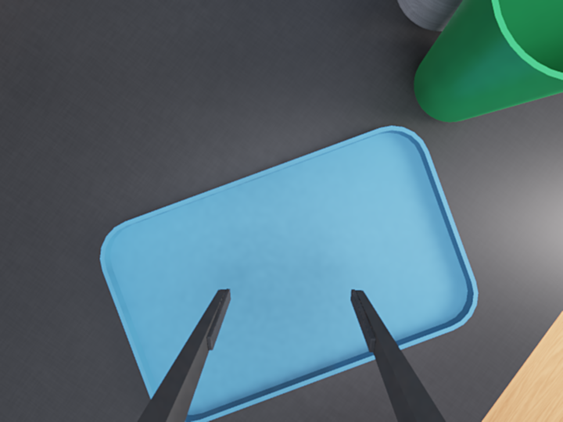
the tray @ (292,270) → the cup @ (492,59) length: 18.3 cm
nearer the camera, the point at (138,320) or the cup @ (492,59): the cup @ (492,59)
the tray @ (292,270) depth (from camera): 21.5 cm
the point at (138,320) distance from the point at (144,252): 5.7 cm
the point at (514,341) depth value: 22.0 cm
